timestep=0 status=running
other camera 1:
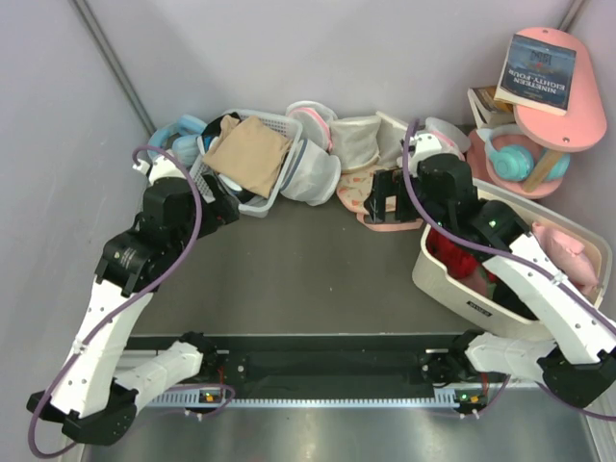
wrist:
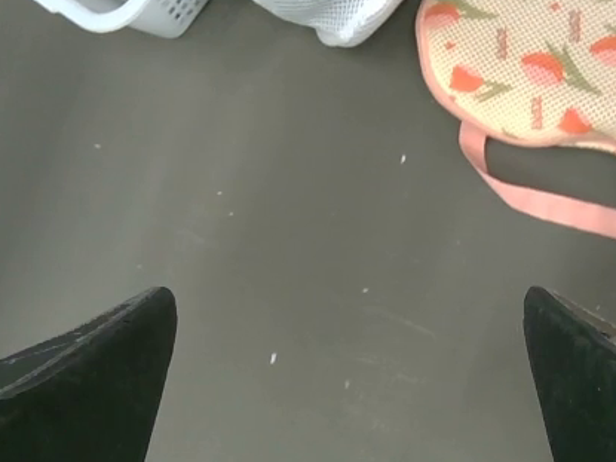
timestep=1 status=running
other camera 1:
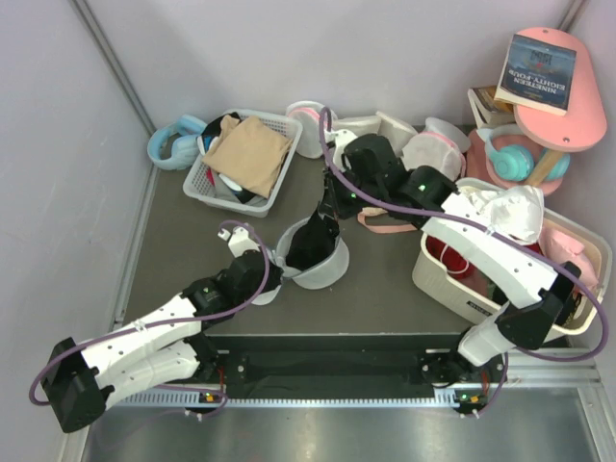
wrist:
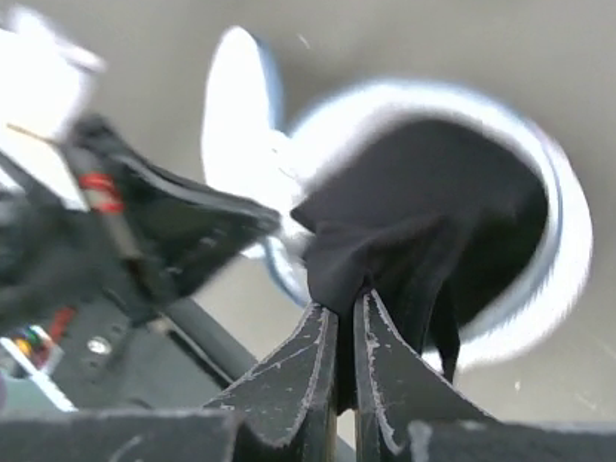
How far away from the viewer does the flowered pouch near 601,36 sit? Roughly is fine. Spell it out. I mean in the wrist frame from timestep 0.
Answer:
thirty-seven centimetres
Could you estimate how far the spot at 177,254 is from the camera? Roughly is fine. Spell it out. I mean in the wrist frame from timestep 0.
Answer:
fifty centimetres
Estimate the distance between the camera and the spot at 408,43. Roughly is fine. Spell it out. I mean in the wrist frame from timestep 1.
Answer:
forty-three centimetres
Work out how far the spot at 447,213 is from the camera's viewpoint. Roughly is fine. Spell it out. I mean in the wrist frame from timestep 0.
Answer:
forty-four centimetres
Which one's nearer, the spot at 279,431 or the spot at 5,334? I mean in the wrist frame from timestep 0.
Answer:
the spot at 279,431
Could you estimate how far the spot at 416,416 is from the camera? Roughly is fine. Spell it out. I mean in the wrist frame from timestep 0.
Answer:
forty-two centimetres
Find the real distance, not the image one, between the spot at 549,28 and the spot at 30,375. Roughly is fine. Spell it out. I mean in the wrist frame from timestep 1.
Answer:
fifty-four centimetres
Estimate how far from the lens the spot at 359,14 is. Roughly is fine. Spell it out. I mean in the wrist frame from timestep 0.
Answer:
thirty-nine centimetres
